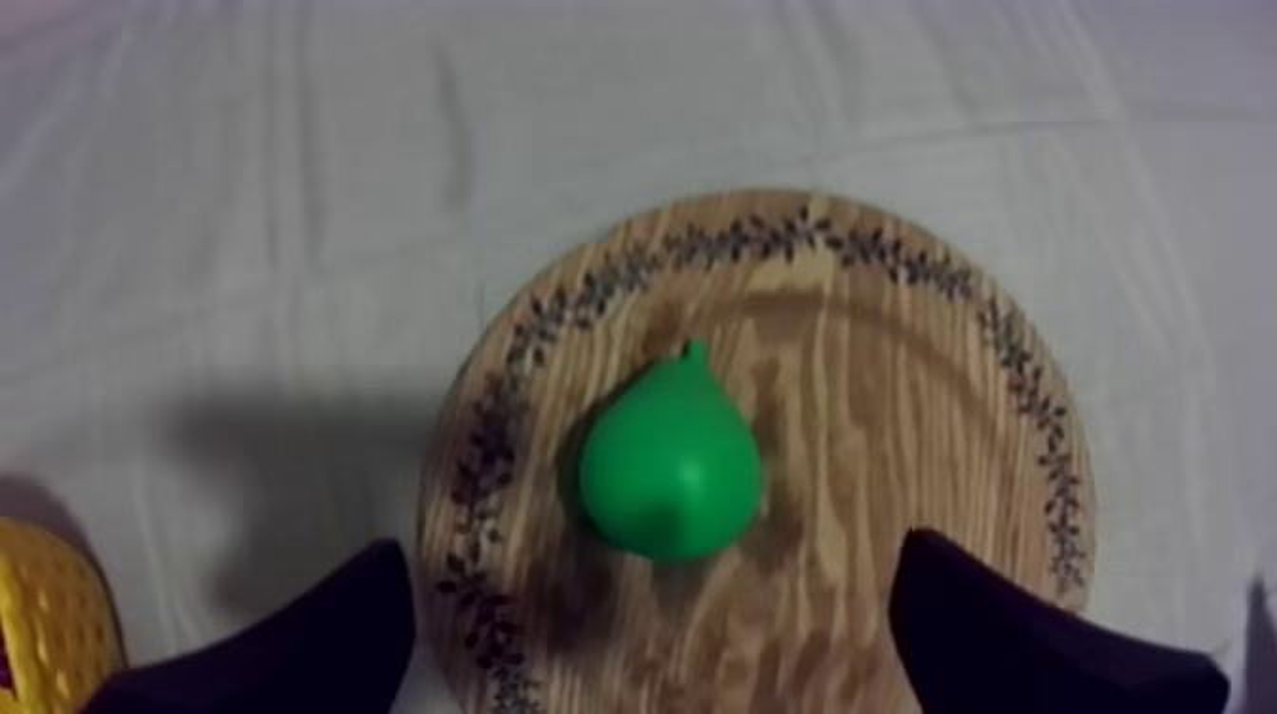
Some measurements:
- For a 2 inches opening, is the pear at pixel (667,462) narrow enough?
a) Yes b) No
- b)
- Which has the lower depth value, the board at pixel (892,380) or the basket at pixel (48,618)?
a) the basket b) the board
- a)
